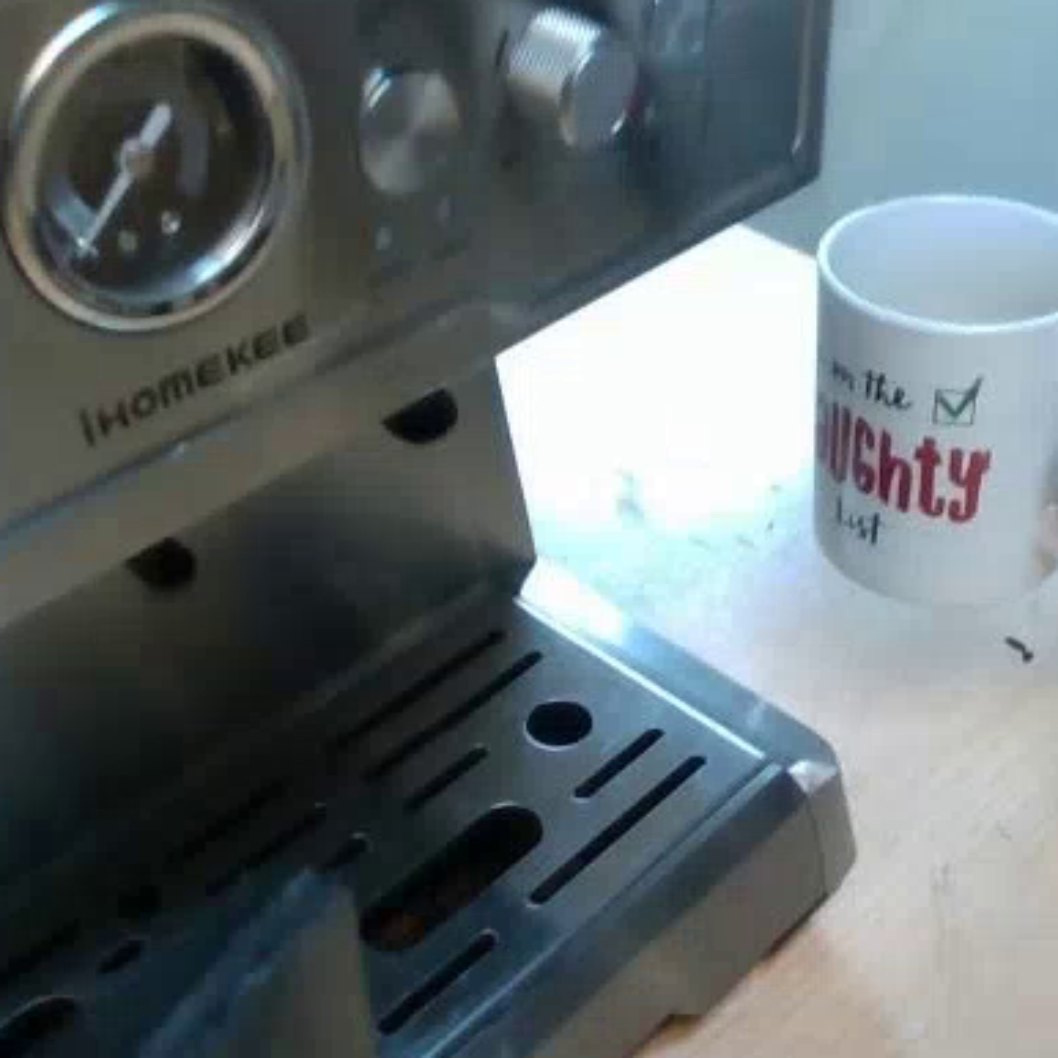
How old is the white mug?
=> The photo can't show how old the mug is.
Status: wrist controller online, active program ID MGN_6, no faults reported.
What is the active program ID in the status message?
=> MGN_6
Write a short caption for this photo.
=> Espresso machine beside a white mug
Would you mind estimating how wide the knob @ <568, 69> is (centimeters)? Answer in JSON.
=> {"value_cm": 2}
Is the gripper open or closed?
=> I can't tell, because not enough of the gripper is clearly in view.
